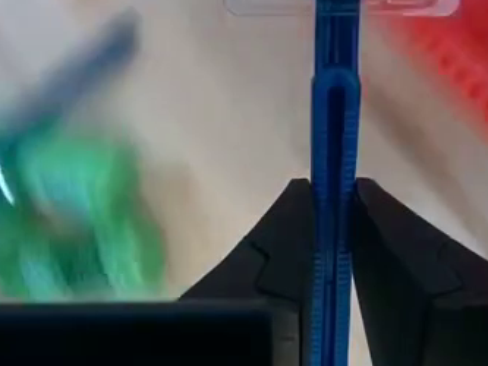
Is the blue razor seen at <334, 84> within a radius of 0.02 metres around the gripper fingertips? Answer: no
